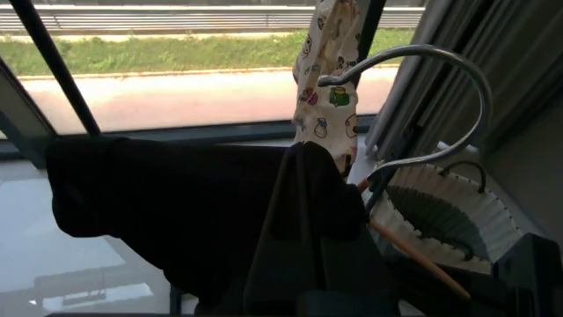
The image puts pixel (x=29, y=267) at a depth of 85.8 centimetres.
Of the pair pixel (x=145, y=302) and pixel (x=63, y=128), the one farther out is pixel (x=63, y=128).
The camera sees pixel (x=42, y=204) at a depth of 96.9 centimetres.
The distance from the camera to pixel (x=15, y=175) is 101.7 centimetres.
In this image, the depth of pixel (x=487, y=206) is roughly 83.8 centimetres.
